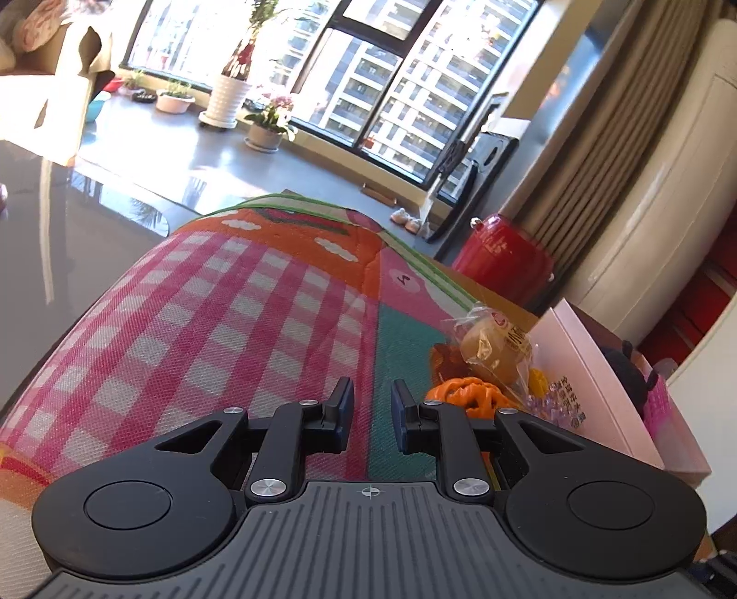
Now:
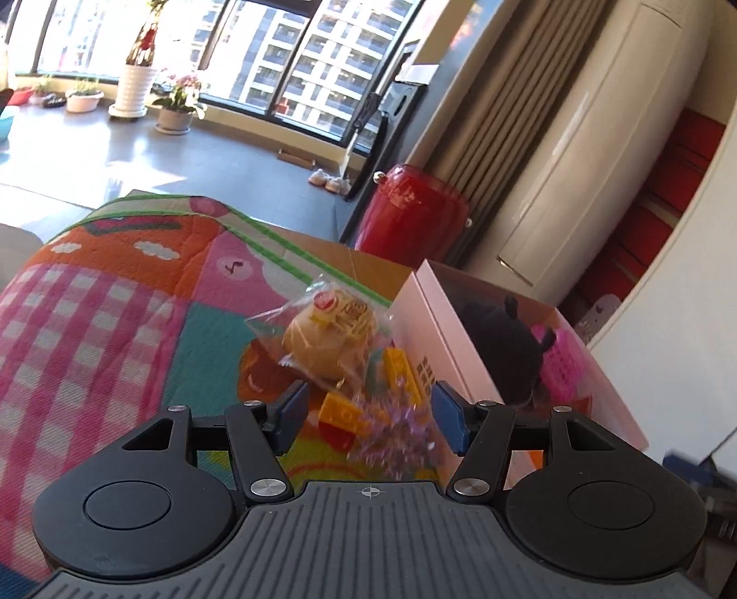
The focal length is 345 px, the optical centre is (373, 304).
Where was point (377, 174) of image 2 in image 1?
[473, 220]
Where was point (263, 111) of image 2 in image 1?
[350, 143]
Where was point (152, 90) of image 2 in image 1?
[244, 105]
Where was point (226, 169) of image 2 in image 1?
[312, 194]
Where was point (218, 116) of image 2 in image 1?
[305, 141]
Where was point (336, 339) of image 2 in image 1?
[511, 350]
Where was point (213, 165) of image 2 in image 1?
[299, 187]
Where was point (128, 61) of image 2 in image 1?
[224, 72]
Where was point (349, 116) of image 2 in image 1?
[430, 162]
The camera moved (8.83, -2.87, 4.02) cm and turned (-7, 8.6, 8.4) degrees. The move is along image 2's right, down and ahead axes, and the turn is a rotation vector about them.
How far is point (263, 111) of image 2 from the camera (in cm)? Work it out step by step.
Match in image 1: (350, 143)
Lens distortion: too large to triangulate
Depth by eye ~ 226.8 cm
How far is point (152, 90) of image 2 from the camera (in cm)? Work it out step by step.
Match in image 1: (244, 105)
Lens distortion: too large to triangulate
Depth by eye ~ 171.7 cm
